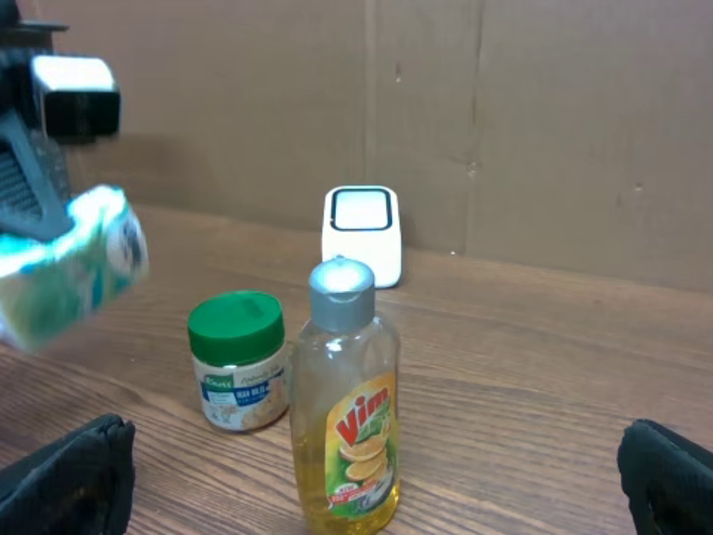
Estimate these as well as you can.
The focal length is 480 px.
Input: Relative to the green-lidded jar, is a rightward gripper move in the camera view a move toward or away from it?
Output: away from
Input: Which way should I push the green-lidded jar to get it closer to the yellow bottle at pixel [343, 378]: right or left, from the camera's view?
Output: right
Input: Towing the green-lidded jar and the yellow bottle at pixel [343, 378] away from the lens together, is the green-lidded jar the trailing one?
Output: no
